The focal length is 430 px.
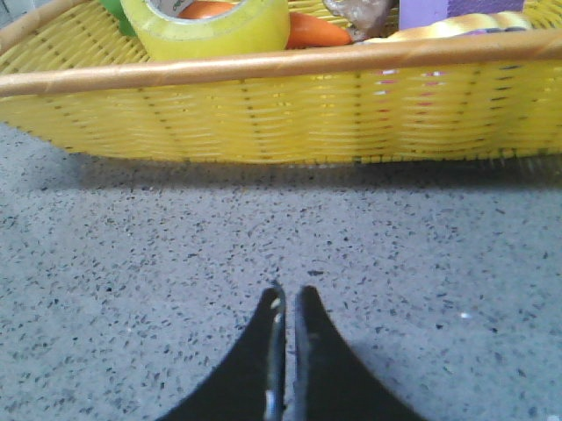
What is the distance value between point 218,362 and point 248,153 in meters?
0.106

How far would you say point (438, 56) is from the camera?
14.9 centimetres

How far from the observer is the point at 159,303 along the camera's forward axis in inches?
6.80

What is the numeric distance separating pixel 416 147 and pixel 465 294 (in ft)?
0.237

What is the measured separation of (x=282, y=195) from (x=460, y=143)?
0.284 feet

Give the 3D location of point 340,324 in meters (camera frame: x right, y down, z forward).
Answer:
(0.020, 0.045, 0.156)

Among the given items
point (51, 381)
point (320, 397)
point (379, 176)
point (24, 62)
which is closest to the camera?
point (320, 397)

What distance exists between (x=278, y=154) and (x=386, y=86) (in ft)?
0.231

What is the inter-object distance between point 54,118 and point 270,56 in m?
0.114

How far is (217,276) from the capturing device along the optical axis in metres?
0.180

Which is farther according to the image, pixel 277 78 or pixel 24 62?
pixel 24 62

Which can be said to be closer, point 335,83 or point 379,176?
point 335,83

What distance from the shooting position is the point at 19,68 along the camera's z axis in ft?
0.829

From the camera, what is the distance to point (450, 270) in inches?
6.66

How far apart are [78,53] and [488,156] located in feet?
0.892

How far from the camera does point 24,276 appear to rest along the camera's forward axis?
0.192 m

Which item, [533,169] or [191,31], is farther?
[191,31]

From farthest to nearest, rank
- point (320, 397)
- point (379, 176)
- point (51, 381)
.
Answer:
point (379, 176), point (51, 381), point (320, 397)

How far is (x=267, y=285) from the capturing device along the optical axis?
174mm

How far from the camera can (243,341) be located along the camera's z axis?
8.6 cm

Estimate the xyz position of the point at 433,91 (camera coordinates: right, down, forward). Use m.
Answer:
(0.057, -0.042, 0.165)

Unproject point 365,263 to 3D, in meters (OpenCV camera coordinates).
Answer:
(0.033, 0.026, 0.177)

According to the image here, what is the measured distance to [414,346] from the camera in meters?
0.147
